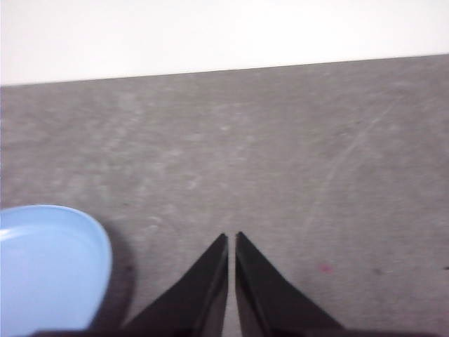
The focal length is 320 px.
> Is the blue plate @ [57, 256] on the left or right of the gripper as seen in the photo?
Left
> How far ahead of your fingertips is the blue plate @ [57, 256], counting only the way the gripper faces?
Approx. 12.2 centimeters
